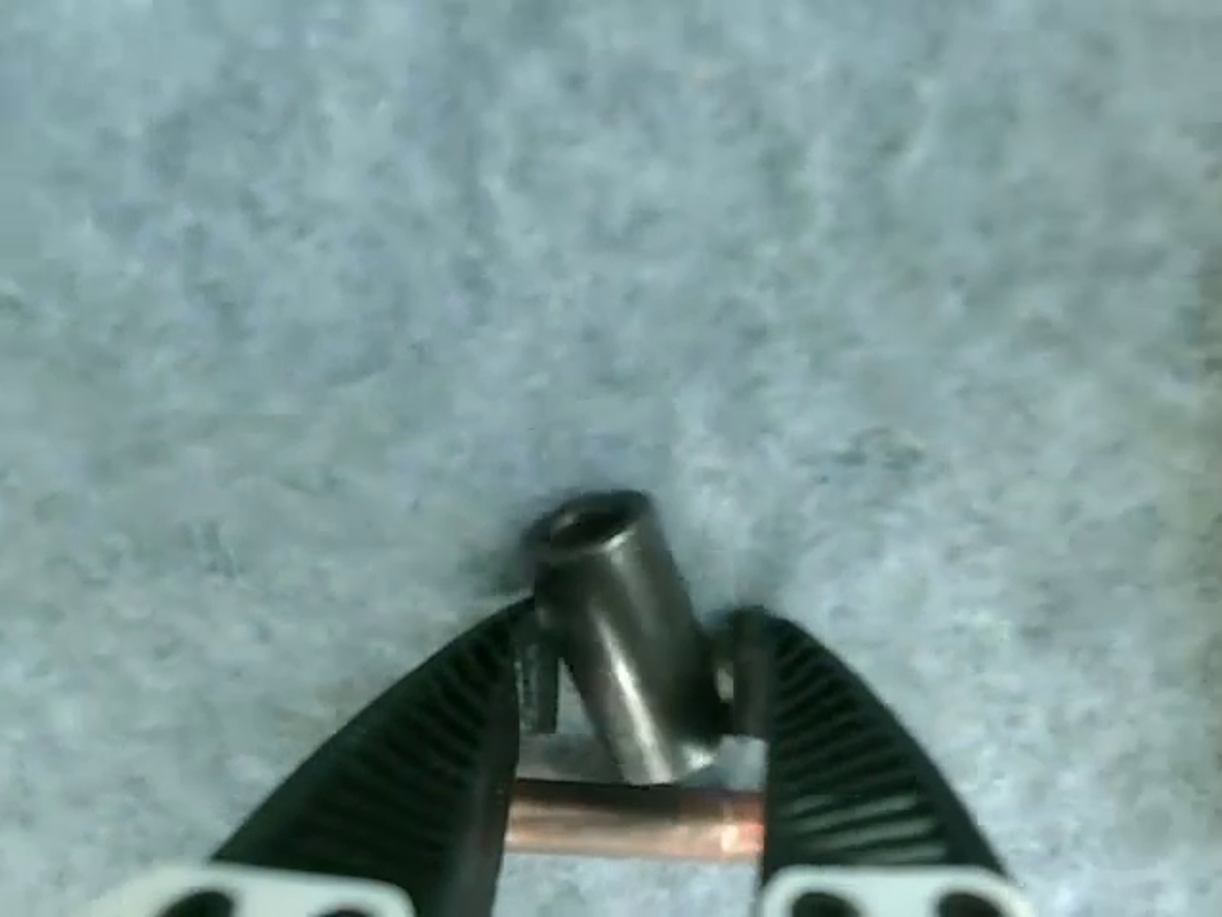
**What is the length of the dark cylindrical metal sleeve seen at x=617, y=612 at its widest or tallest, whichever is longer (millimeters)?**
Around 37 millimeters, longest side.

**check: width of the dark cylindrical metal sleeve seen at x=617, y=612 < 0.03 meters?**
yes

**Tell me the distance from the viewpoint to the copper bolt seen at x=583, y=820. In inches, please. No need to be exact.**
Around 5 inches.

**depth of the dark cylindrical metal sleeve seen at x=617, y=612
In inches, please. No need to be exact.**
Roughly 4 inches from the viewpoint.

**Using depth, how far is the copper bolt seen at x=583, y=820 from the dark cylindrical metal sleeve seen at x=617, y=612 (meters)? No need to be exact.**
roughly 0.04 meters

